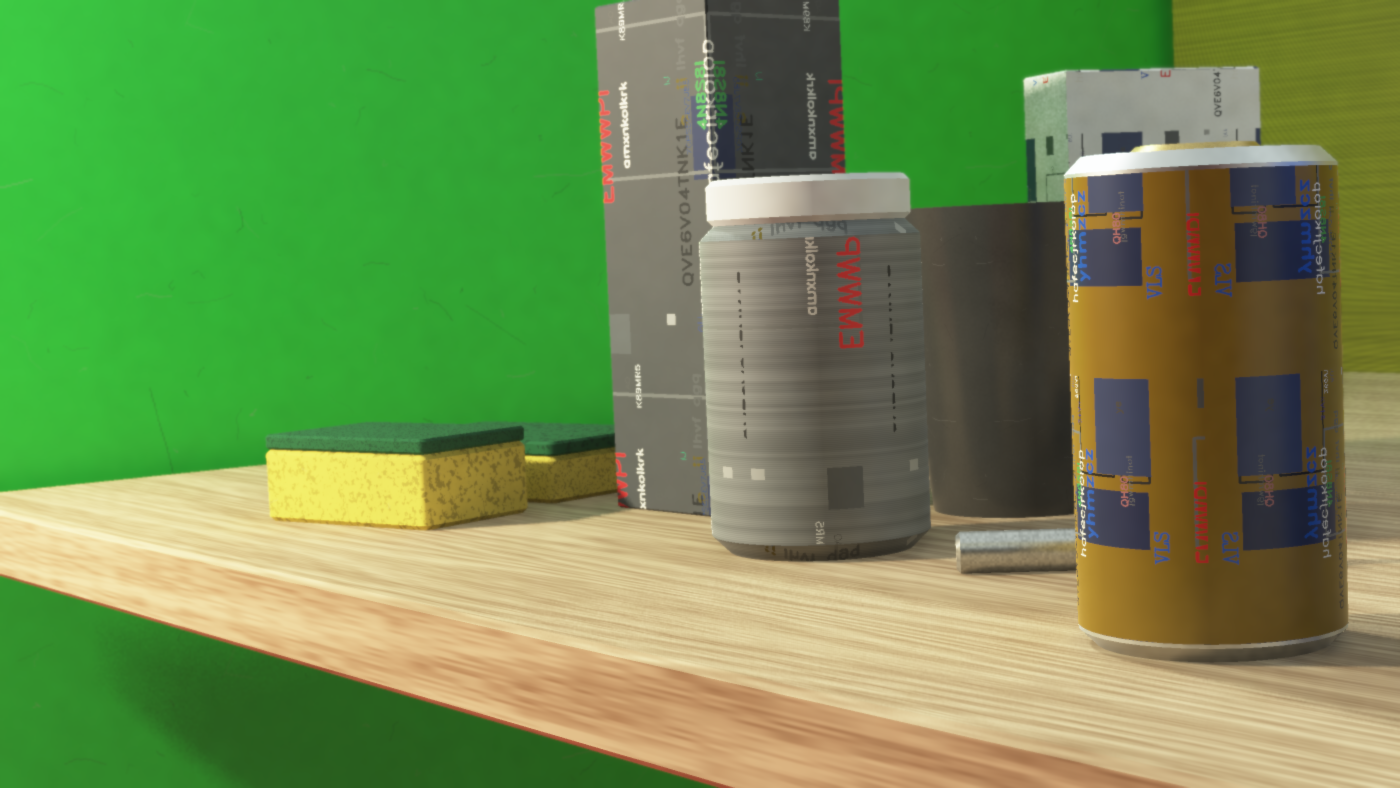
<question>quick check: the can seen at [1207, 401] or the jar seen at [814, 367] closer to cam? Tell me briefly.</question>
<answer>The can is closer.</answer>
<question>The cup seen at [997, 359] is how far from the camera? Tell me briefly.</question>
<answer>The cup seen at [997, 359] sits about 30.6 inches away.</answer>
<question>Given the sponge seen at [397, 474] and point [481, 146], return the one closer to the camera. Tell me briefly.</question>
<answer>That would be the sponge seen at [397, 474].</answer>
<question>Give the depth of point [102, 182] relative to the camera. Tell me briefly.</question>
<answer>Close to 42.8 inches.</answer>
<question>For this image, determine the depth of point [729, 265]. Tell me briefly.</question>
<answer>It's roughly 27.7 inches from the lens.</answer>
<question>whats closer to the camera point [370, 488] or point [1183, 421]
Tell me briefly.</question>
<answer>The nearer one is point [1183, 421].</answer>
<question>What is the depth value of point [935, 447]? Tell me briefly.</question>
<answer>Looks like 31.6 inches.</answer>
